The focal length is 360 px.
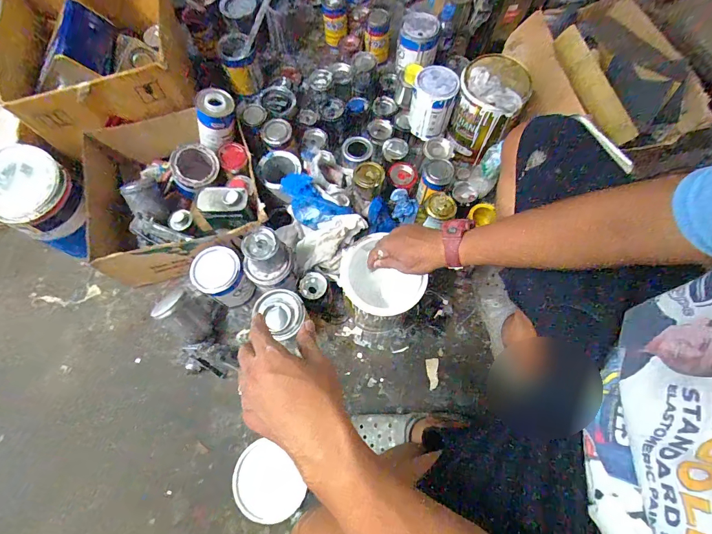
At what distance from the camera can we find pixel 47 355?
0.859 m

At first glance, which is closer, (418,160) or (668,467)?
(668,467)

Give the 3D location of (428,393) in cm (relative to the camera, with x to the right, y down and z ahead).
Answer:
(15.7, 27.4, 79.0)

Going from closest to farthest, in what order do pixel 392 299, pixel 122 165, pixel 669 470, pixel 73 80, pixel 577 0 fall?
pixel 669 470
pixel 392 299
pixel 73 80
pixel 122 165
pixel 577 0

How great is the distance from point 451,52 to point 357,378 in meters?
0.933

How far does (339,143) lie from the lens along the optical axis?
0.999 m

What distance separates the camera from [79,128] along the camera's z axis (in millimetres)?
832

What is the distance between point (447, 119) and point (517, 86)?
0.549ft

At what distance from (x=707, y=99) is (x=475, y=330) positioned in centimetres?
78.8

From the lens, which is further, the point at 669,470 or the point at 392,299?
the point at 392,299

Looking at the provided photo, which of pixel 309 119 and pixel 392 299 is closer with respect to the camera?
pixel 392 299

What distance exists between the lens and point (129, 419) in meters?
0.790

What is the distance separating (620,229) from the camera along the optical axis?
394 millimetres

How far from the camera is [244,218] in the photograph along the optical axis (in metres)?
0.789

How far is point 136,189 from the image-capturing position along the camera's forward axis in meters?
0.843

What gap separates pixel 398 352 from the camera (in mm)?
840

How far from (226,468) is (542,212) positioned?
2.470ft

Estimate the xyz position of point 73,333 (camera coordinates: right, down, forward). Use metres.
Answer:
(-0.673, 0.160, 0.869)

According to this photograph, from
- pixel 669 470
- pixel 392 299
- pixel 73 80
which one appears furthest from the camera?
pixel 73 80

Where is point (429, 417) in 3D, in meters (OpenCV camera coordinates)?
(0.147, 0.300, 0.727)

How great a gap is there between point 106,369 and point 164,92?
649 mm

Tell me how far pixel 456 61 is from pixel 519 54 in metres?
0.171

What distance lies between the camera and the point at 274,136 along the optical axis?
89.6 cm
